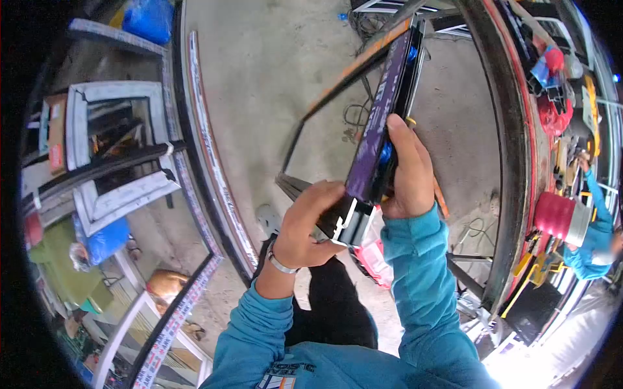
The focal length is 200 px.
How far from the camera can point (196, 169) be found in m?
0.81

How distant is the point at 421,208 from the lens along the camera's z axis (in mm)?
195

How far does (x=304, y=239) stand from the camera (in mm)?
234

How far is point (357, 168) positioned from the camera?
8.69 inches

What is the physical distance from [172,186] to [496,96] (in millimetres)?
1207

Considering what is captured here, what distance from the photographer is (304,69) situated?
32.81 inches

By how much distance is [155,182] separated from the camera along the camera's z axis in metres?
0.61

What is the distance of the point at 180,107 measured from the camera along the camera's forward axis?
28.58 inches

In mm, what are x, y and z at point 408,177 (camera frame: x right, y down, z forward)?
(78, -13, 188)

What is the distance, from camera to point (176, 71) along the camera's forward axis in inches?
26.28

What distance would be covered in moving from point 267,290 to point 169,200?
0.91m

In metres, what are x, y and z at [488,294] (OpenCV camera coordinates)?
(0.595, 0.388, 0.495)

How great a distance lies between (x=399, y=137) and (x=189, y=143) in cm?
97.9

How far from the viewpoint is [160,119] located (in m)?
0.62

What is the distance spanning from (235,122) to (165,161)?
0.39 m

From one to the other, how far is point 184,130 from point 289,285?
92.9 centimetres

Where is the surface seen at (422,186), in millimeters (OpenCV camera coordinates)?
(95, -5, 190)
